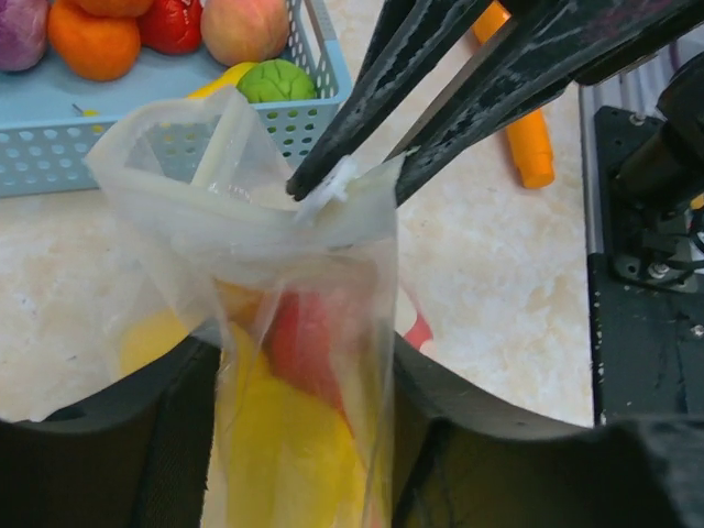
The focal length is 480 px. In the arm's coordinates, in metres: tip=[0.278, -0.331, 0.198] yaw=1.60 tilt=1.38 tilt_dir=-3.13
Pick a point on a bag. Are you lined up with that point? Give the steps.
Bag: pixel (270, 279)
Spot straight below the gripper: (292, 325)
Gap right in the image ≈ -0.008 m
Gap up in the image ≈ -0.009 m, after correcting for the viewing angle (in raw pixels, the point is above the landing spot)
Image right, in the arm's axes = (cos(yaw), sin(yaw)) = (cos(1.60), sin(1.60)) = (-0.029, 1.000)
Image up, in the arm's axes = (-sin(yaw), cos(yaw)) = (-1.000, -0.029)
Move = gap right * image right + gap up * image up = -0.008 * (-0.029, 1.000) + (-0.009) * (-1.000, -0.029) = (0.009, -0.008) m
Target = tip + move = (0.278, -0.331) + (0.009, -0.008) = (0.287, -0.339) m
Distance to move = sqrt(0.009^2 + (-0.008)^2) = 0.012 m
Lined up (within 0.02 m)? 0.012 < 0.02, so yes
